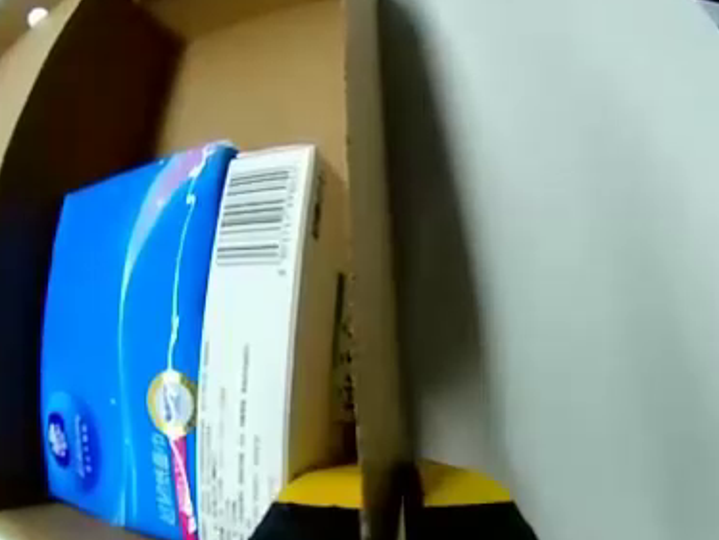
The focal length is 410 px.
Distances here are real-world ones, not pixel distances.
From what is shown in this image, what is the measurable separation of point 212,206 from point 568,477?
16.4 centimetres

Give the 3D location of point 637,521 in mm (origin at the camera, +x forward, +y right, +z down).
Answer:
(113, 113, 103)

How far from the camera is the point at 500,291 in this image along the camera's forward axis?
15.3cm

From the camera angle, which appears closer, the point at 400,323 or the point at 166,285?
the point at 166,285

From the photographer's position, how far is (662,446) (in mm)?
119

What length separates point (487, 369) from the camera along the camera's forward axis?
14.6 centimetres

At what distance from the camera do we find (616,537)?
114 millimetres

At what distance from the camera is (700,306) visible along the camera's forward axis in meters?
0.129

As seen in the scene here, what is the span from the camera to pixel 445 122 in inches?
6.98

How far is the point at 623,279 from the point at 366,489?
0.135 m

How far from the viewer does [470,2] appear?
0.196 m

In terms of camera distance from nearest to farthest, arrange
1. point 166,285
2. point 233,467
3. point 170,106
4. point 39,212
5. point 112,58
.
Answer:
point 233,467
point 166,285
point 39,212
point 112,58
point 170,106

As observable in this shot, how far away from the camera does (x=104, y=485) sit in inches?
4.17

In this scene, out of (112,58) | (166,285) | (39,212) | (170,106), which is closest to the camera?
(166,285)

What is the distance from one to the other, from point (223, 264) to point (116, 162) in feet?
0.512

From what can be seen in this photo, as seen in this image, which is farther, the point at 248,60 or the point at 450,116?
the point at 248,60

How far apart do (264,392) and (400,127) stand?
0.448 ft

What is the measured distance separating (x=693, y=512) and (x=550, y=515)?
0.237 ft

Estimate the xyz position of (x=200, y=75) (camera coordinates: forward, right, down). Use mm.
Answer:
(225, -103, -125)

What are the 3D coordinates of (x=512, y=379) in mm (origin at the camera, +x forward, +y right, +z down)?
(143, 58, 42)

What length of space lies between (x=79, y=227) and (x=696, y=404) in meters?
0.270

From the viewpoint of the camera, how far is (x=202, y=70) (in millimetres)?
226

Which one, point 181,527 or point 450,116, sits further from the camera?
point 450,116
